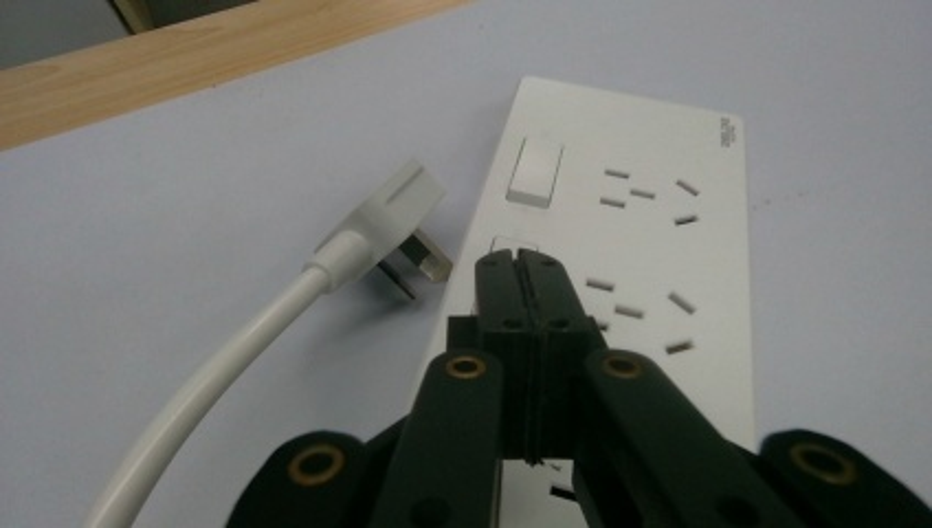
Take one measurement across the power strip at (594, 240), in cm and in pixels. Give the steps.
Actual span: about 8.4 cm
Opposite edges: (477, 207), (748, 284)
Span in pixels = sqrt((748 - 477)^2 + (284 - 207)^2) = 282 px
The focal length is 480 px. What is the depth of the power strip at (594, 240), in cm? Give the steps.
Depth = focal length * actual span / span in pixels = 480 * 8.4 / 282 = 14.3 cm
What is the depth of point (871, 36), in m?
0.241
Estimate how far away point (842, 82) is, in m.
0.222
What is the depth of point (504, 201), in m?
0.153
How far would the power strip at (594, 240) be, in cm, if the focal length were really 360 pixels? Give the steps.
Depth = focal length * actual span / span in pixels = 360 * 8.4 / 282 = 10.7 cm
